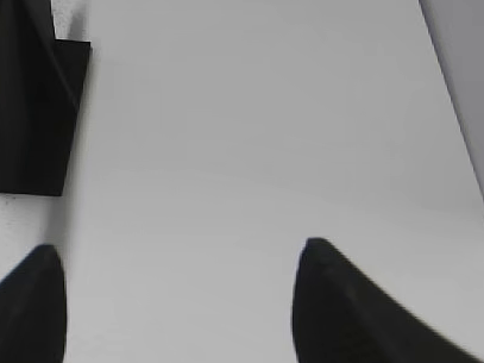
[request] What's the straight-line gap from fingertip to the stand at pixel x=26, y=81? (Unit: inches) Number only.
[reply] 12.4
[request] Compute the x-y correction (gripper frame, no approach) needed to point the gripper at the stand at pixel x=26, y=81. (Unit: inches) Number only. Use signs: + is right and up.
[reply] -4.0, -1.6
